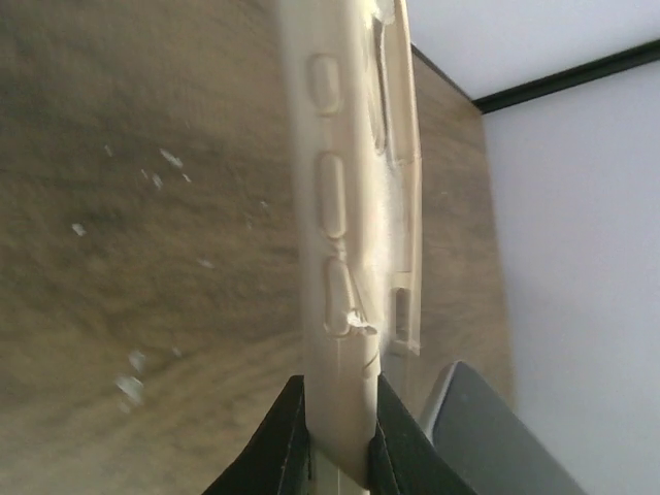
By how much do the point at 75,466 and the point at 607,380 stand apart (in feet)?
2.87

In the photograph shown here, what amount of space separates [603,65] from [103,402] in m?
0.94

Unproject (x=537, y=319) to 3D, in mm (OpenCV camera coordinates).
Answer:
(423, 141, 834)

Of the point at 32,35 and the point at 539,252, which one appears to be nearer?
the point at 32,35

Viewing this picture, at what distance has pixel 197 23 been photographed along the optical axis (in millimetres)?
288

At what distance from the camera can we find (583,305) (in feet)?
2.58

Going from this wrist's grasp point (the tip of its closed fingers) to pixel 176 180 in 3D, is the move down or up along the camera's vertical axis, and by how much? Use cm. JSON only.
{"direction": "up", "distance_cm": 8.0}

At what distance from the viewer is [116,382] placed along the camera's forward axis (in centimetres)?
21.5

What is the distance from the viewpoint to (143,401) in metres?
0.23

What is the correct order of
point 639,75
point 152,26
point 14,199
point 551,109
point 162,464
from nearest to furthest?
point 14,199 → point 162,464 → point 152,26 → point 639,75 → point 551,109

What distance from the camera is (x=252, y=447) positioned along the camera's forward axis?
0.203 ft

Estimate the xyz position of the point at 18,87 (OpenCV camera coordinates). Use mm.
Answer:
(-155, -80, 196)

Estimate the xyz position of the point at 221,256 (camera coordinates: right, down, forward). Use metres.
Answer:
(-0.078, 0.004, 0.281)

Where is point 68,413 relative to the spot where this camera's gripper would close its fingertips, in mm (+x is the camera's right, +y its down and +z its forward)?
(-131, 45, 101)

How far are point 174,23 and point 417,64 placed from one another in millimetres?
427

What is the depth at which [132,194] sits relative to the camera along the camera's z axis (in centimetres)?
23.5

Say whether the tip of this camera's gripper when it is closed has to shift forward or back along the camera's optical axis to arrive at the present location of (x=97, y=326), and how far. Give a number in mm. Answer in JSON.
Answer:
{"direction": "forward", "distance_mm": 117}

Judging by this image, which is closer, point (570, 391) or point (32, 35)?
point (32, 35)

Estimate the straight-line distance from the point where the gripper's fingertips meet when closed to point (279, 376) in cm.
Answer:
22.9

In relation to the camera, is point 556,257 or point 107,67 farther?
point 556,257

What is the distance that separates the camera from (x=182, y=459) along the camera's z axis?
239 millimetres

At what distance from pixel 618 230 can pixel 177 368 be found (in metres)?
0.82

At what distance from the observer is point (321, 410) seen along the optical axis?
0.244 feet

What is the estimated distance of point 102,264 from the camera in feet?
0.71

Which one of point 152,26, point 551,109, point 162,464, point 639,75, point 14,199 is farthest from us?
point 551,109

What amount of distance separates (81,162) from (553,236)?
840 mm

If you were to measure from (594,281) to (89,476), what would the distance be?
0.85 m
